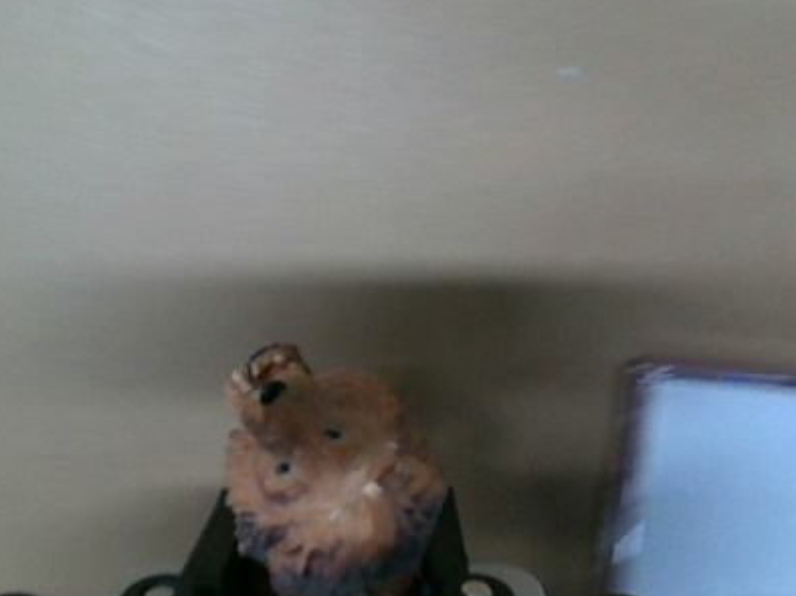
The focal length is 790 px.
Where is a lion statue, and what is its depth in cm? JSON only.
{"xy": [330, 504], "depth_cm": 12.8}
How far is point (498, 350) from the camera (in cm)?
20.3
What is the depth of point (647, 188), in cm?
20.2
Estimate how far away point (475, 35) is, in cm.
19.7
